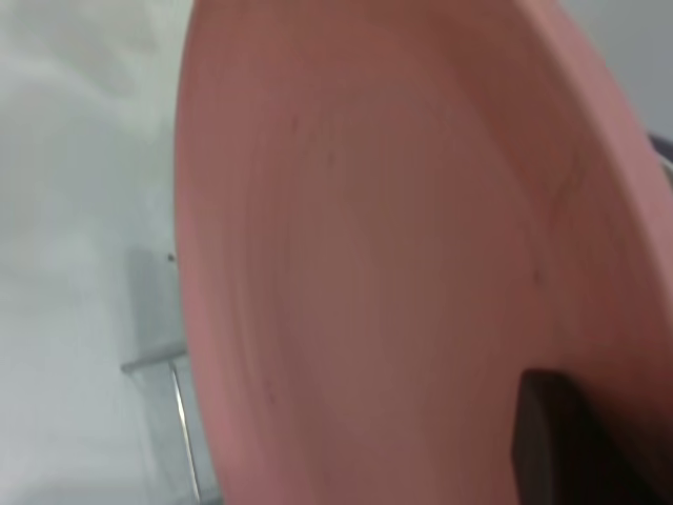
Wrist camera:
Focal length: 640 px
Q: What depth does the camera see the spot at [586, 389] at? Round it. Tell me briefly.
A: About 12 centimeters from the camera.
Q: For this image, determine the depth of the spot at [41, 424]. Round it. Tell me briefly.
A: It's roughly 35 centimeters from the lens.
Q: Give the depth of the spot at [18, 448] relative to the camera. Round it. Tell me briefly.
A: About 34 centimeters from the camera.
